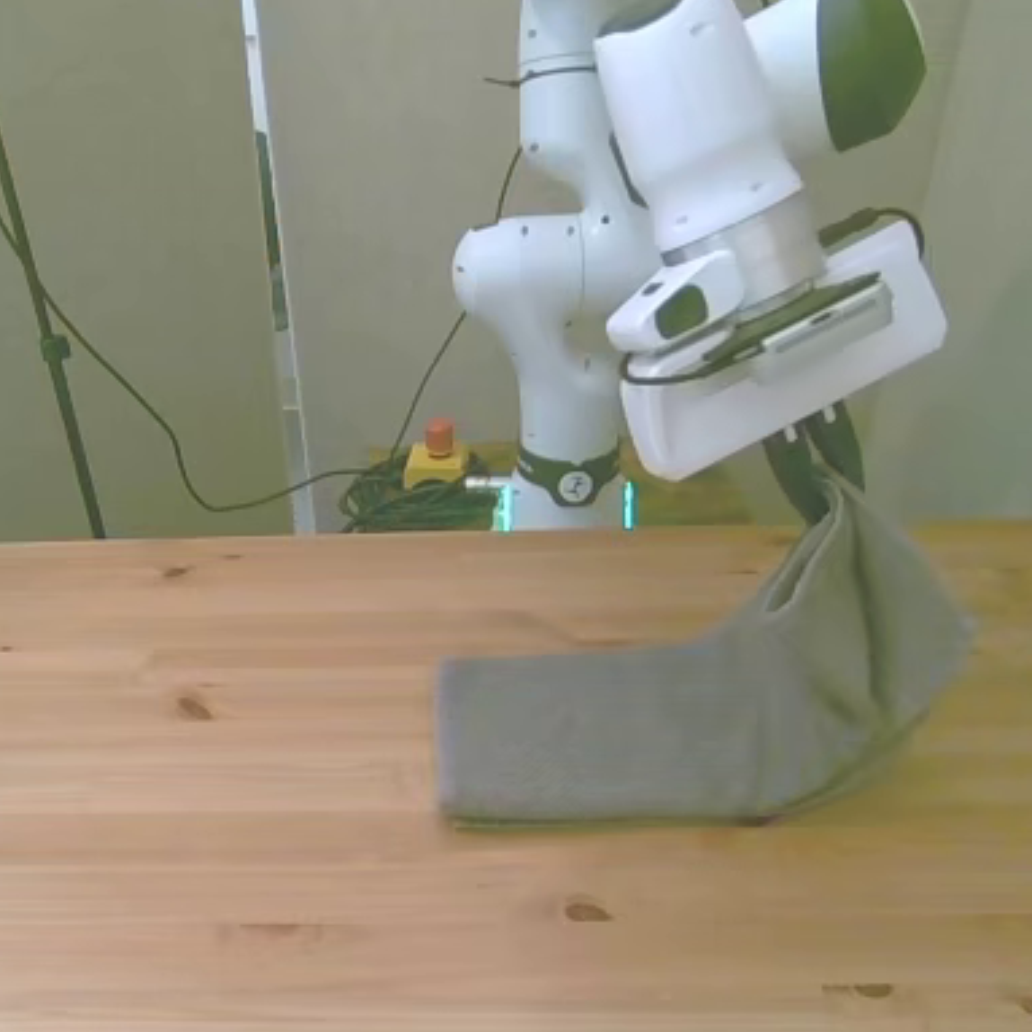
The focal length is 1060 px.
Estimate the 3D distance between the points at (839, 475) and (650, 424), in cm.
13.5
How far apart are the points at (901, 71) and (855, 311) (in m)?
0.134
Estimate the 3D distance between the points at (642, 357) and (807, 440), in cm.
12.6
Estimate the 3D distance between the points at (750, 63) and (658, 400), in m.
0.182
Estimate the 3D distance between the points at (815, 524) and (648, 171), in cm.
24.6
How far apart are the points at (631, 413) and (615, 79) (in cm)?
18.5
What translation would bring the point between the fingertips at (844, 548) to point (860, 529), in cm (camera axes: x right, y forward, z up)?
0.5, -1.4, 1.1
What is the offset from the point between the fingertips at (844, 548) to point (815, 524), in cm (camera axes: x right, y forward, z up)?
-2.2, -0.7, 1.5
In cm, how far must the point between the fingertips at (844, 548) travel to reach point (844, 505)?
3.4
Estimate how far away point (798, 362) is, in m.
0.637
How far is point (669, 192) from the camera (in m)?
0.597
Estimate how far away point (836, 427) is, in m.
0.659
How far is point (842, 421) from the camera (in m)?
0.658
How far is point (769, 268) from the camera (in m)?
0.593
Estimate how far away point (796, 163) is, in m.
0.657
